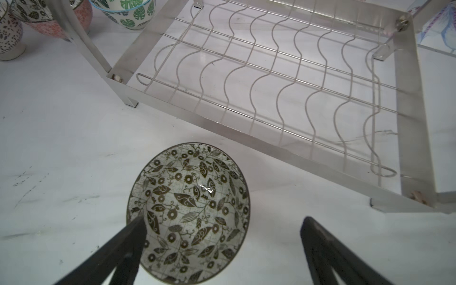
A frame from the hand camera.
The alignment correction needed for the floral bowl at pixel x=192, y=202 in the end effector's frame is 1.5 inches left and 2.8 inches down.
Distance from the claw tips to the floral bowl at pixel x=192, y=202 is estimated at 4.5 inches.
